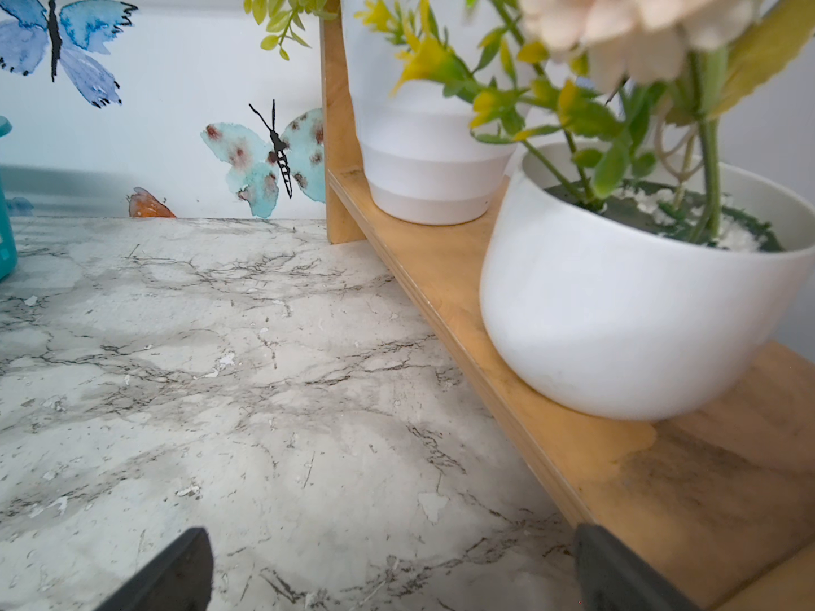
hmm, the white pot at pixel 627,320... left of my hand or right? Reply in plain English.
Answer: Right for the white pot at pixel 627,320.
In the direction the fingers point, how far is the white pot at pixel 627,320 ahead of the jaws? Use meters. Reply in plain English.
Answer: Approximately 0.046 m.
